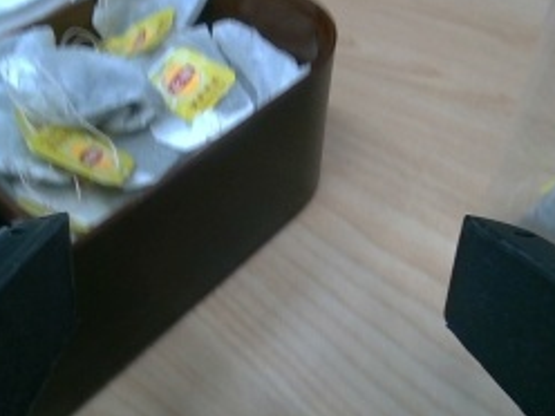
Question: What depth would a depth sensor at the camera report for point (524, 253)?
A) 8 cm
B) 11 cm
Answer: A

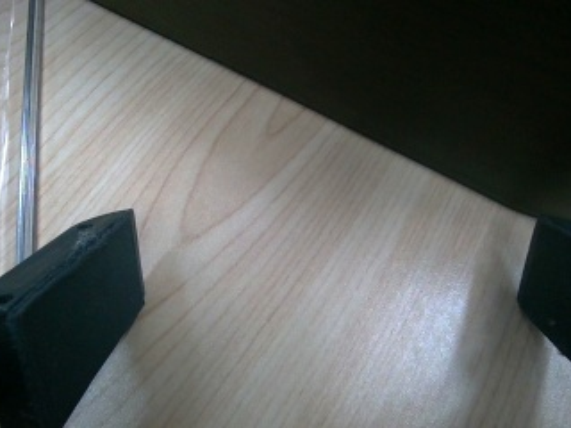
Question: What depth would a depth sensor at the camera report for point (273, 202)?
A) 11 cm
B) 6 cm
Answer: A

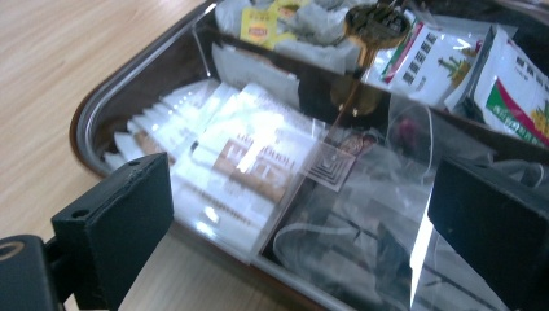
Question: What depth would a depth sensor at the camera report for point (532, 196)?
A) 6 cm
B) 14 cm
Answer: A

